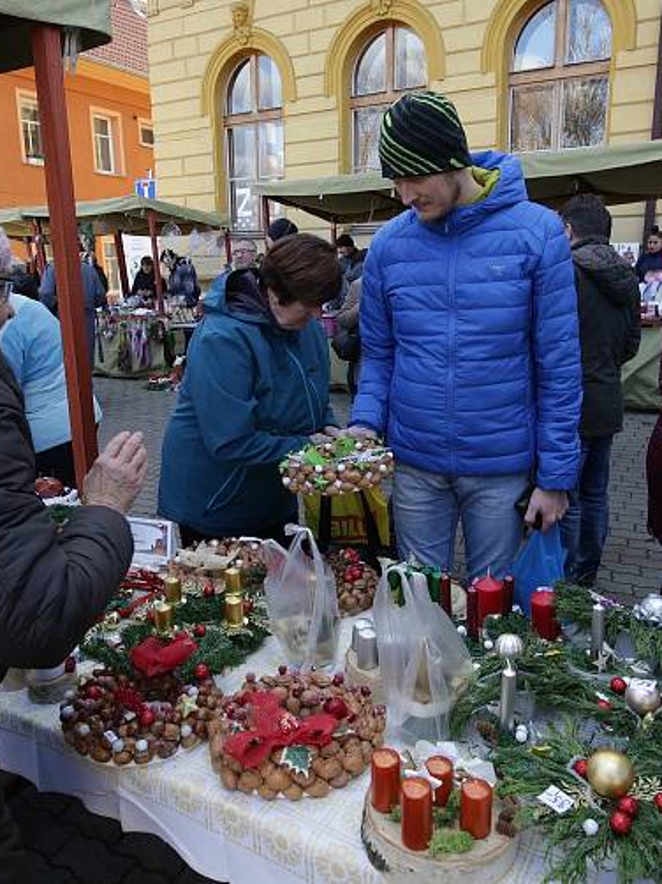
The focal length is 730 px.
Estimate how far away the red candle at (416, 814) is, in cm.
112.7
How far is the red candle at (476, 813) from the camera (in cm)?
115.9
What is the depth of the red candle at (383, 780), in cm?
120.7
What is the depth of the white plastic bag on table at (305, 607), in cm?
178.4
